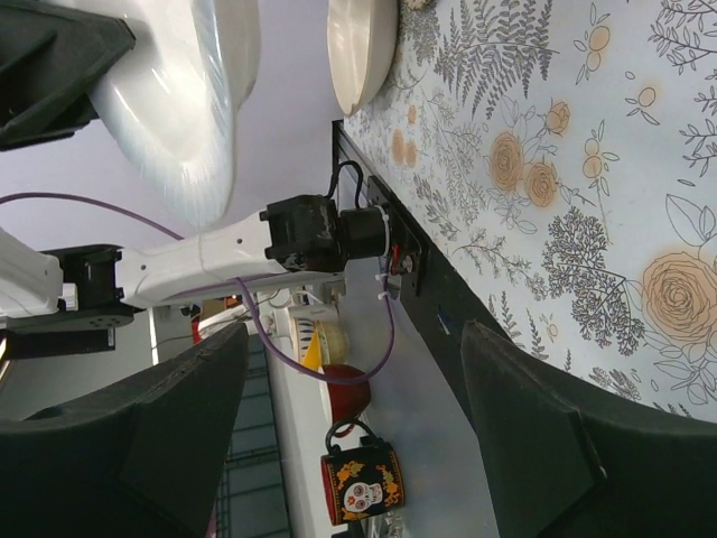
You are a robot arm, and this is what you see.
**Question:** Which sits in front relative to the camera, the surface at x=398, y=517 or the surface at x=670, y=70?
(A) the surface at x=398, y=517
(B) the surface at x=670, y=70
**Answer:** B

**Question:** the surface at x=562, y=417 vs the surface at x=690, y=361, which is further away
(A) the surface at x=690, y=361
(B) the surface at x=562, y=417
**Answer:** A

**Question:** Is the surface at x=73, y=317 less than 30 cm away from where the picture was taken?
(A) No
(B) Yes
**Answer:** A

**Question:** distance camera the surface at x=374, y=239
(A) 96.2 cm
(B) 52.7 cm
**Answer:** B

**Question:** what is distance between the surface at x=562, y=417 and the surface at x=73, y=317
(A) 97.6 cm
(B) 55.6 cm
(C) 31.7 cm
(D) 18.1 cm
**Answer:** B

